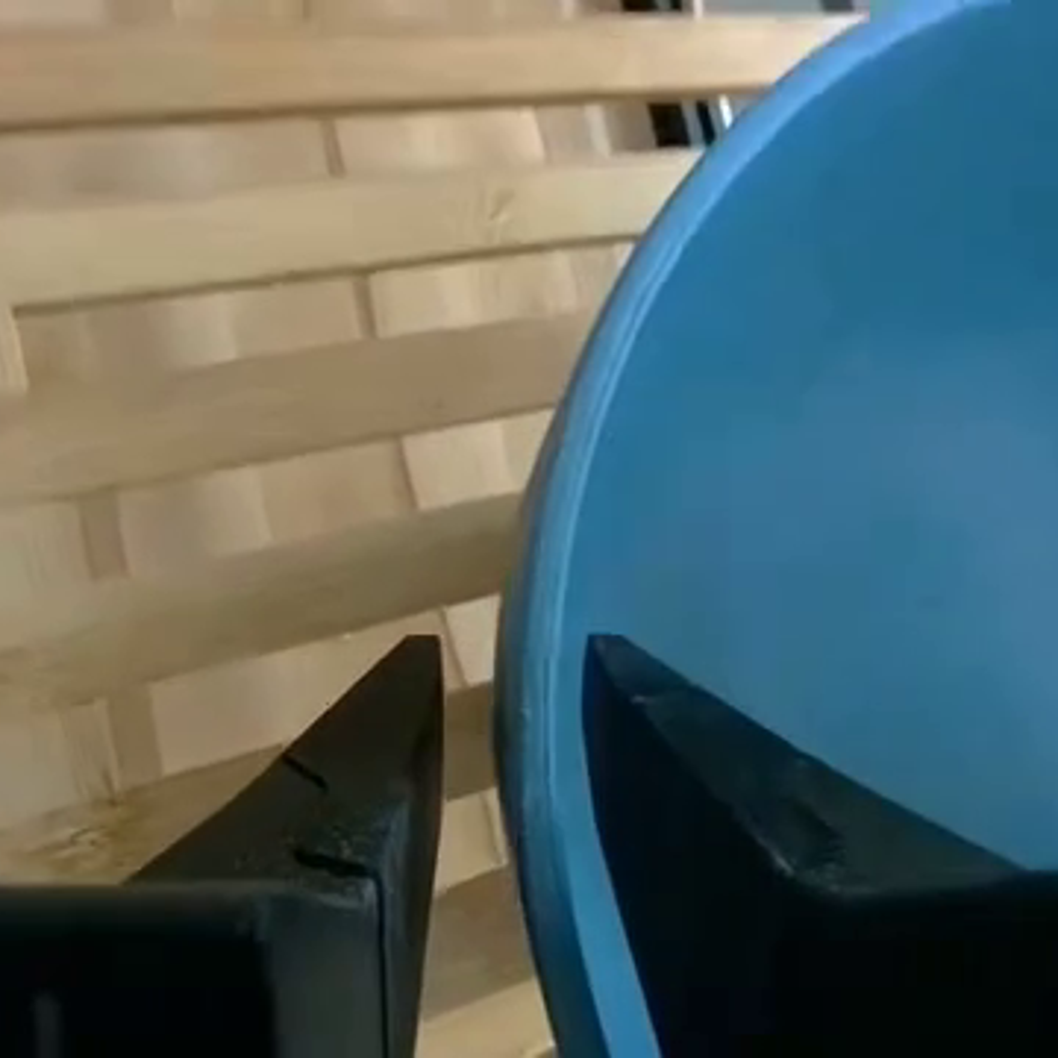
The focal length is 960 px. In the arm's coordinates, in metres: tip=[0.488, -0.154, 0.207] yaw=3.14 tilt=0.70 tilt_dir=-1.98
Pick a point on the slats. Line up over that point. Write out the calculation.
Slats: pixel (154, 398)
Where the gripper would land: (441, 709)
Offset right in the picture ≈ -0.043 m
Offset up in the picture ≈ 0.041 m
Picture right, in the arm's axes = (cos(yaw), sin(yaw)) = (cos(3.14), sin(3.14)) = (-1.000, 0.002)
Picture up, in the arm's axes = (-sin(yaw), cos(yaw)) = (-0.002, -1.000)
Move = offset right · picture right + offset up · picture up = -0.043 · (-1.000, 0.002) + 0.041 · (-0.002, -1.000) = (0.043, -0.041) m
Goal = tip + move = (0.488, -0.154) + (0.043, -0.041) = (0.531, -0.195) m
Distance to move = √(0.043² + (-0.041)²) = 0.059 m
Already lined up (within 0.02 m)? 0.059 ≥ 0.02, so no
